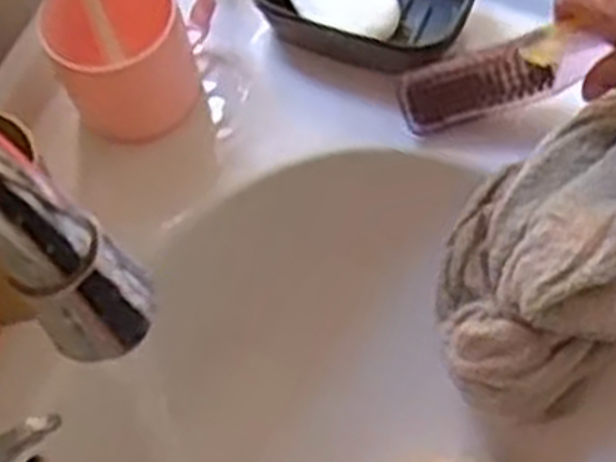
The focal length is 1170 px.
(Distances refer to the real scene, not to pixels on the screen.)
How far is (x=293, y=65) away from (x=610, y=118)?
0.648ft

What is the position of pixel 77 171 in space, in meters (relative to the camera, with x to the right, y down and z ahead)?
(-0.140, -0.036, 0.718)

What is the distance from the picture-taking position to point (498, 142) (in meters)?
0.699

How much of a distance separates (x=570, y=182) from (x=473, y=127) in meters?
0.092

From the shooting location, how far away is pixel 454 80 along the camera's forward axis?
2.250 feet

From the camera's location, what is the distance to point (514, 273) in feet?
1.995

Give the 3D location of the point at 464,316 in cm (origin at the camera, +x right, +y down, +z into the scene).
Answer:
(9.0, 4.9, 66.6)

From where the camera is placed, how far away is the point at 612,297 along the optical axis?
1.937 feet

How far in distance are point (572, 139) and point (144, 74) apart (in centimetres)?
24.7

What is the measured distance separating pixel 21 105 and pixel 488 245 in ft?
0.987

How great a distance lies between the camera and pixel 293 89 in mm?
728

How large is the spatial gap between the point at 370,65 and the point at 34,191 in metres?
0.434

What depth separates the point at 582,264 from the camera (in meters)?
0.587

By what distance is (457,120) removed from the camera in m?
0.697

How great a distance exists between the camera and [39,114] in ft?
2.393

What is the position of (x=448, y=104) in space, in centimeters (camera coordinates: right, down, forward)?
(8.4, -7.6, 69.4)

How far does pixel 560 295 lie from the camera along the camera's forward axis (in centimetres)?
58.5
